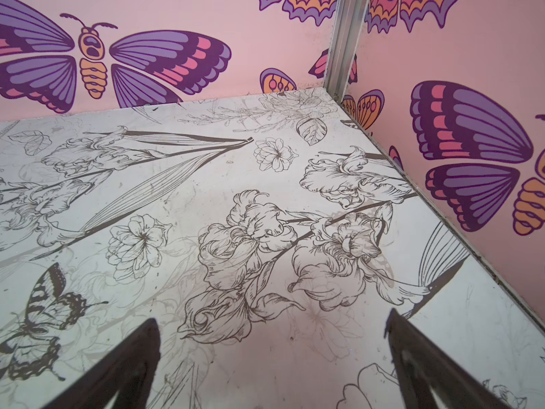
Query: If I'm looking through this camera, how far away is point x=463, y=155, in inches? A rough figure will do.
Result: around 10 in
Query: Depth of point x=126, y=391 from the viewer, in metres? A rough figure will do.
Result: around 0.08 m
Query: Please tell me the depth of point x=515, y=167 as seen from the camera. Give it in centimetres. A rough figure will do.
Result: around 22 cm
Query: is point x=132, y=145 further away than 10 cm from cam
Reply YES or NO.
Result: YES
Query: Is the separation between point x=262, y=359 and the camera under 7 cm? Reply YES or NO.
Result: NO
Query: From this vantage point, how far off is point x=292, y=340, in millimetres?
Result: around 168 mm
